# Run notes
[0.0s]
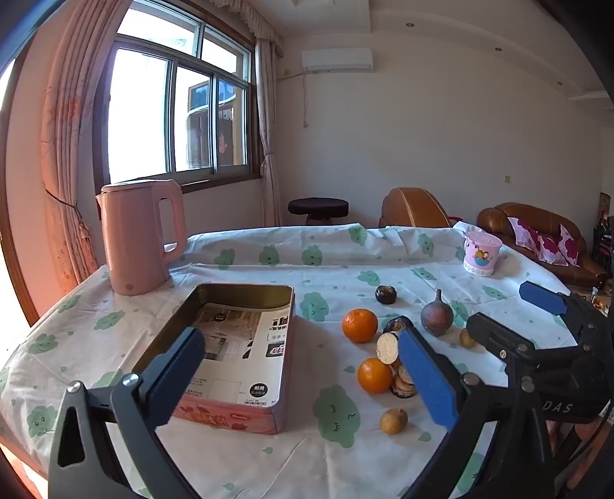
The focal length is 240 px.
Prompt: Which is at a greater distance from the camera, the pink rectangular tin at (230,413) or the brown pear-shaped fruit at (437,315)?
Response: The brown pear-shaped fruit is the more distant one.

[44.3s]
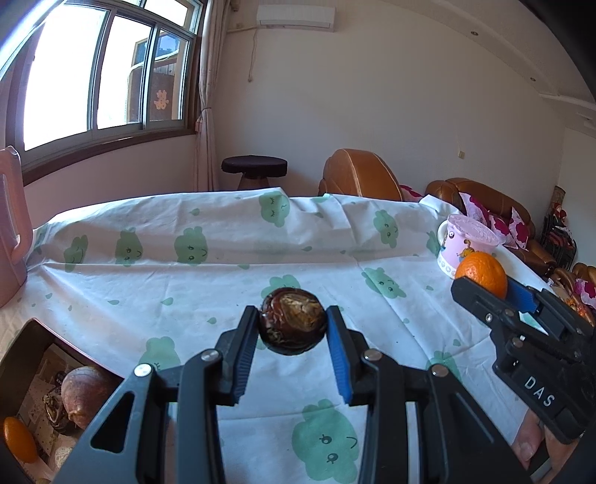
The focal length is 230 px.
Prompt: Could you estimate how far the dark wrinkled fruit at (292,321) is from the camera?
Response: That's 0.3 ft.

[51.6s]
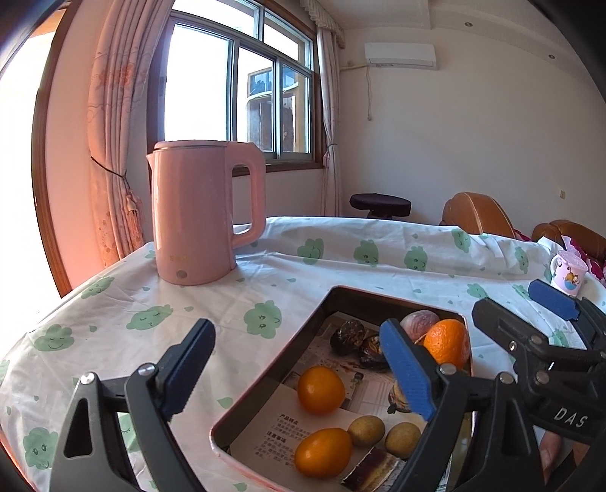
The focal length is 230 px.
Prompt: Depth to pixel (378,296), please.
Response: About 0.7 ft.

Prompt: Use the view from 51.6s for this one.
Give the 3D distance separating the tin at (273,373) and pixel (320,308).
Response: Approximately 0.3 ft.

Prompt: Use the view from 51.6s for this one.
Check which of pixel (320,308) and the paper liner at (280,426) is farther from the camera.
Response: I think pixel (320,308).

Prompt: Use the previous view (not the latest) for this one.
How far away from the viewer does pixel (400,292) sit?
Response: 0.8 ft, roughly.

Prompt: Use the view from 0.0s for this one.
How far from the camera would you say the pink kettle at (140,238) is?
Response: Roughly 1.2 ft from the viewpoint.

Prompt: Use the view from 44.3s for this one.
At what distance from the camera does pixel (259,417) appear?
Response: Roughly 0.4 ft.

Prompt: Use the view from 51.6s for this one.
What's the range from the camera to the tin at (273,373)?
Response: The tin at (273,373) sits about 0.5 ft away.

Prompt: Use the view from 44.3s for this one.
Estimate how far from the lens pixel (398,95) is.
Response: Looks like 5.7 ft.

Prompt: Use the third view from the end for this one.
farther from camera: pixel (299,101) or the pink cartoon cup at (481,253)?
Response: Looks like pixel (299,101).

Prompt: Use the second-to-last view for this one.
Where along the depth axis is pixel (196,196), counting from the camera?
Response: Looks like 1.0 ft.

